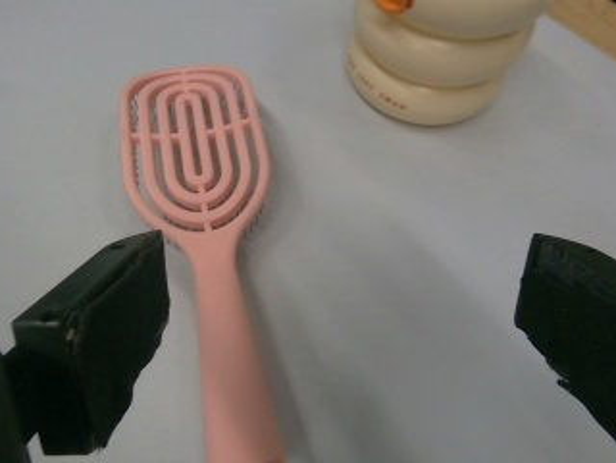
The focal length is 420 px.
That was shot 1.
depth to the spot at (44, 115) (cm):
26
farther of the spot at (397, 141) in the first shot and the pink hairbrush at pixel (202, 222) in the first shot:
spot at (397, 141) in the first shot
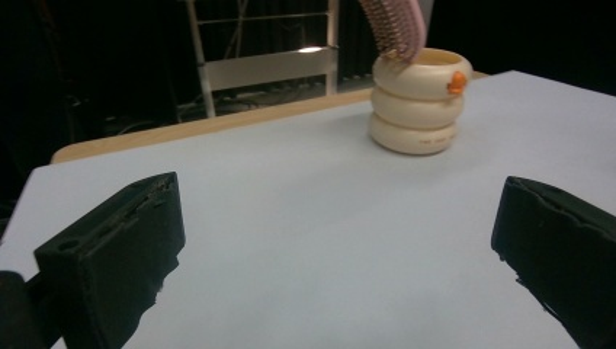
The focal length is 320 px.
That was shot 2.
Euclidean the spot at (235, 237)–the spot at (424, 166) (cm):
21
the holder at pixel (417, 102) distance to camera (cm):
32
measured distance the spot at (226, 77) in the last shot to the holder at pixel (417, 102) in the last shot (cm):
155
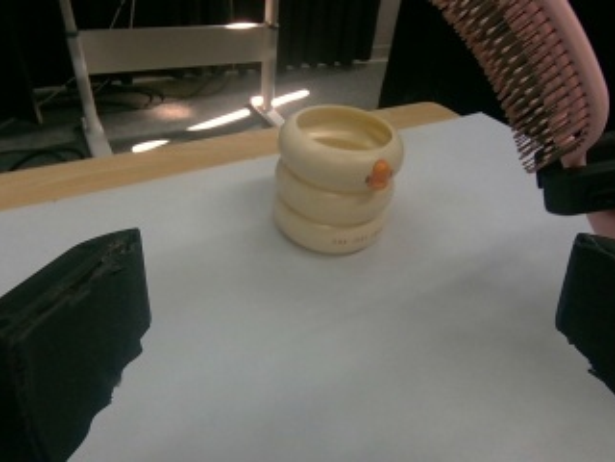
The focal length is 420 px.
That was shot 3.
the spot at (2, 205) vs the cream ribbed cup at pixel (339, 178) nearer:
cream ribbed cup at pixel (339, 178)
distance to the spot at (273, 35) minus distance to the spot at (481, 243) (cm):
135
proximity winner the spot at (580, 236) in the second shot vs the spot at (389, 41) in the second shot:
spot at (580, 236) in the second shot
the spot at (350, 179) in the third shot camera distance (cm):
31
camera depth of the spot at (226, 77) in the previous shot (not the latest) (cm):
170
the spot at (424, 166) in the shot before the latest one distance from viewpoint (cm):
34
